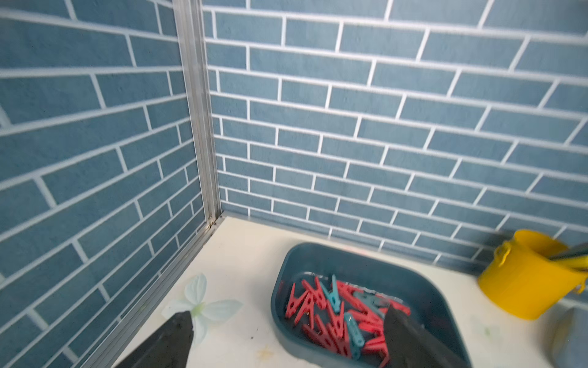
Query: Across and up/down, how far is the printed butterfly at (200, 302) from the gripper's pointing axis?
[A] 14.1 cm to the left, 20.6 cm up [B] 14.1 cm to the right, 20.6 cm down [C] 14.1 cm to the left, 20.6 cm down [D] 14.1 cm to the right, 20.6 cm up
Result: [C]
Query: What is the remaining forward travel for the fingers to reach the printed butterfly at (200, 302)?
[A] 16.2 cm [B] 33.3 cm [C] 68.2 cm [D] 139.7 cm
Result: [A]
